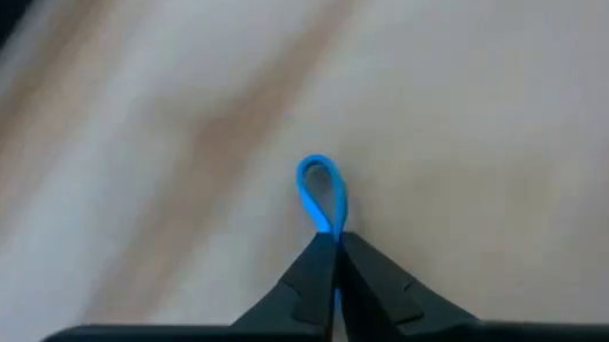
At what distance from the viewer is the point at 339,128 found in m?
0.115

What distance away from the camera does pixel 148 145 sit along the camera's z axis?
4.75 inches

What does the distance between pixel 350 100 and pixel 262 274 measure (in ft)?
0.196

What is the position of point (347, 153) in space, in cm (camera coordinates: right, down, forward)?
(1.3, -0.5, 11.4)

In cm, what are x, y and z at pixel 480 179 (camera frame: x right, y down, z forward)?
(5.2, 0.2, 10.9)

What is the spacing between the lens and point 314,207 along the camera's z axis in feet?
0.358

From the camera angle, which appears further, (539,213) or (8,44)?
(8,44)

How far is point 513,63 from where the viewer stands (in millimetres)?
112

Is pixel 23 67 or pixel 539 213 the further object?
pixel 23 67

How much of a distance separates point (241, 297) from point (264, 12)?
0.090m

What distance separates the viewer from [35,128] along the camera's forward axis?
12.5cm

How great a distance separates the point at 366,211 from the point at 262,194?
0.032 m

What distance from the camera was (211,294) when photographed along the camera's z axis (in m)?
0.114

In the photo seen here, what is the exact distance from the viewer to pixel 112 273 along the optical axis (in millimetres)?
117

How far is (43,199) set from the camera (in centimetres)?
12.2

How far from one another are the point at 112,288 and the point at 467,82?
128 millimetres
